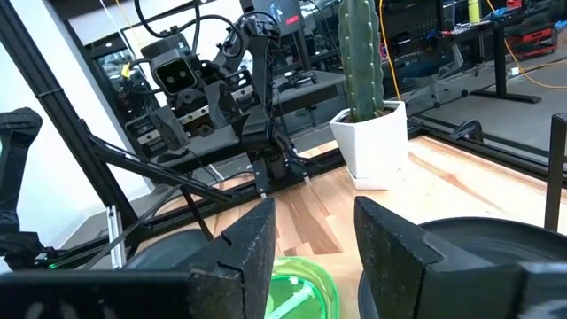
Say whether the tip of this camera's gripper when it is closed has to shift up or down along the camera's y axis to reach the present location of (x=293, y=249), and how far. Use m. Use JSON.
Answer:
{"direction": "down", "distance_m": 0.131}

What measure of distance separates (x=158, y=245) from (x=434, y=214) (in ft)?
1.716

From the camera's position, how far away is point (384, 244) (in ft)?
0.256

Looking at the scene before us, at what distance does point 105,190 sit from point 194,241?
23.1 centimetres

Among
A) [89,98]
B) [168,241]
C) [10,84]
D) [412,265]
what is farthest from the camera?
[89,98]

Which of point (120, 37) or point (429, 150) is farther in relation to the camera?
point (120, 37)

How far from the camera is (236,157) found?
1.030m

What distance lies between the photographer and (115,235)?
59.9cm

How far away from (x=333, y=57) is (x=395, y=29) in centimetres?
129.3

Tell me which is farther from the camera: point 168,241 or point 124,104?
point 124,104

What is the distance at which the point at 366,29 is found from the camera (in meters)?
0.466

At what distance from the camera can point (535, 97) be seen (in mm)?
2592

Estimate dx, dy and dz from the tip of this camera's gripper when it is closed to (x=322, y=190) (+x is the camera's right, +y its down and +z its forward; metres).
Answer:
(0.060, 0.049, 0.505)

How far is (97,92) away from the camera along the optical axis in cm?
324.3

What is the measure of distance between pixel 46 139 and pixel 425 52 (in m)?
3.547

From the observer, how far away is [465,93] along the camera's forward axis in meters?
3.272

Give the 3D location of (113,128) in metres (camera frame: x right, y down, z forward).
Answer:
(-2.076, -0.370, 3.356)

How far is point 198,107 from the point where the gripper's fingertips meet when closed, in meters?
0.341

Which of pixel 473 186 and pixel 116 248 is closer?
pixel 473 186

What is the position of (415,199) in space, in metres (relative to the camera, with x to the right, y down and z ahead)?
(0.219, 0.070, 0.493)

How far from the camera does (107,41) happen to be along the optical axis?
10.478ft

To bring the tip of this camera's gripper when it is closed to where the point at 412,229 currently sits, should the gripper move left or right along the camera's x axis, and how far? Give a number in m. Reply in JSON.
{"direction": "right", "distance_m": 0.022}

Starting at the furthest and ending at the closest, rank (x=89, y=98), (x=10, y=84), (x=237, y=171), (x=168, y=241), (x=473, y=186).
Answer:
(x=89, y=98)
(x=10, y=84)
(x=237, y=171)
(x=168, y=241)
(x=473, y=186)

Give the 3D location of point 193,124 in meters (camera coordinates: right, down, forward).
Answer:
(-0.138, -0.050, 0.410)

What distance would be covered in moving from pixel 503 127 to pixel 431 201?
95.28 inches

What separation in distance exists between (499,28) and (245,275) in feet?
10.801

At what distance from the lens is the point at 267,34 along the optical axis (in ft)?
1.628
